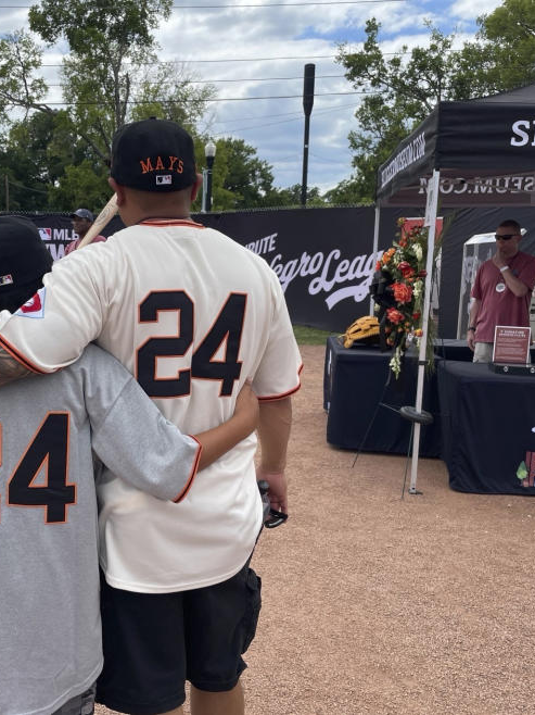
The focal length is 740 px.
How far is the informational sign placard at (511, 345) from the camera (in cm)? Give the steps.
Edges: (511, 326), (511, 365)
Actual size ≈ 28.2 cm
Apparent size = 365 - 326 = 39 px
Depth = focal length * actual size / apparent size = 740 * 28.2 / 39 = 535.1 cm
